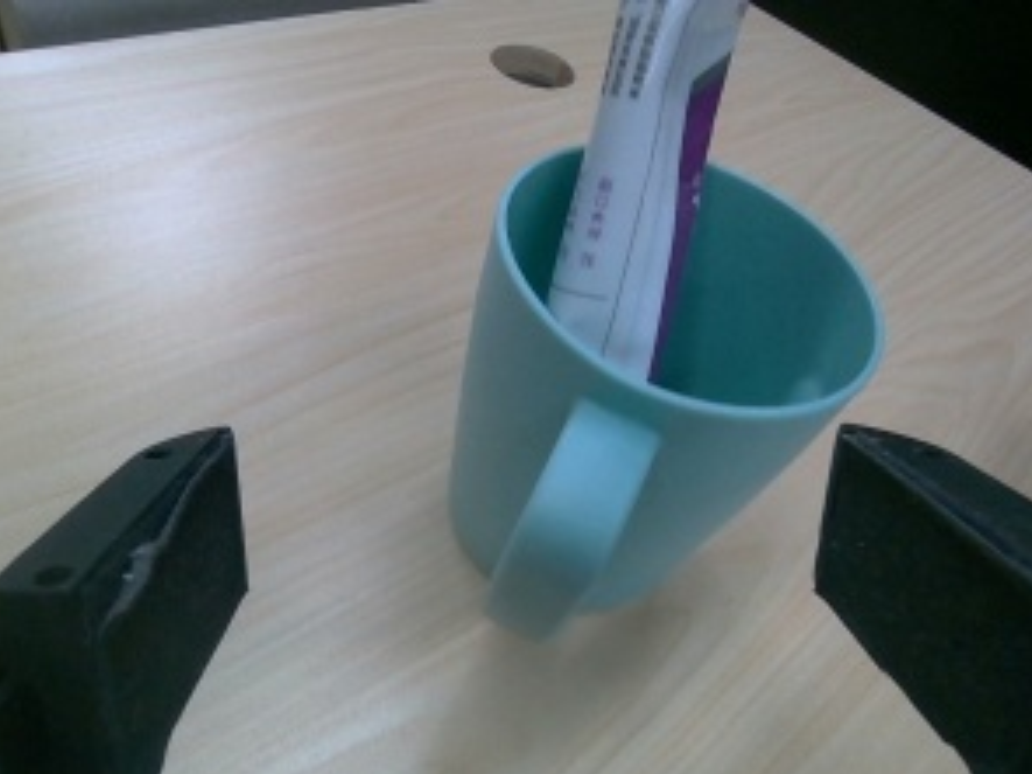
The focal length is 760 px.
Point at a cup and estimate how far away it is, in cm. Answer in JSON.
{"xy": [610, 464], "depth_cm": 13.4}
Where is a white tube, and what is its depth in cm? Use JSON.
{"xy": [634, 201], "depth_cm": 16.5}
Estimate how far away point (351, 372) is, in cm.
25.7
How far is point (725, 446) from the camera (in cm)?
14.1
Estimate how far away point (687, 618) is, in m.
0.223
